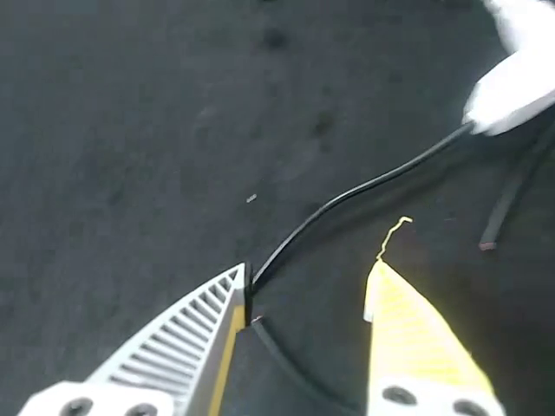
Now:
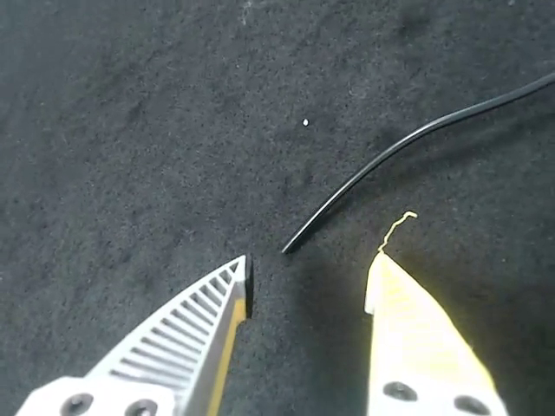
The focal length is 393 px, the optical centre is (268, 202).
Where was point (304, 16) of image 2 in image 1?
[247, 118]
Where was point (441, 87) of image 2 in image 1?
[348, 167]
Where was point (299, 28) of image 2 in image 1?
[244, 127]
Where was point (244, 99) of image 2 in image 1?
[204, 181]
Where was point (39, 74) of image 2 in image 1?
[34, 168]
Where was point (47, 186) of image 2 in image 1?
[42, 261]
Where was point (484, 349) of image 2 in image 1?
hidden
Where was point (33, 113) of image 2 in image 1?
[29, 201]
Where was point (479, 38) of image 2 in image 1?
[371, 131]
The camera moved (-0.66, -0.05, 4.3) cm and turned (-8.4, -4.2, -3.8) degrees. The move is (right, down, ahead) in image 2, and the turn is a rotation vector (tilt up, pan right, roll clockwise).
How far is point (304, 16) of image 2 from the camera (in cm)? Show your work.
In image 1: (247, 118)
Lens distortion: small
Without the rotation = (247, 118) rotated by (8.4, 4.2, 3.8) degrees = (283, 55)
Parallax in y = 55 − 16 = 39 px
Pixels from centre = 55 − 202 = -147 px
Depth = (focal length × move down − pixels from centre × move ahead) ÷ parallax = (393 × (-0.05) − (-147) × 4.3) ÷ 39 = (-19.65 − (-632.1)) ÷ 39 = 612.45 ÷ 39 = 15.7 cm
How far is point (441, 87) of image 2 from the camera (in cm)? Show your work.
In image 1: (348, 167)
Lens distortion: small
Without the rotation = (348, 167) rotated by (8.4, 4.2, 3.8) degrees = (385, 113)
Parallax in x = 385 − 441 = -56 px
Pixels from centre = 385 − 268 = 117 px
Depth = (focal length × move right − pixels from centre × move ahead) ÷ parallax = (393 × (-0.66) − 117 × 4.3) ÷ (-56) = (-259.38 − 503.1) ÷ (-56) = -762.48 ÷ (-56) = 13.6 cm
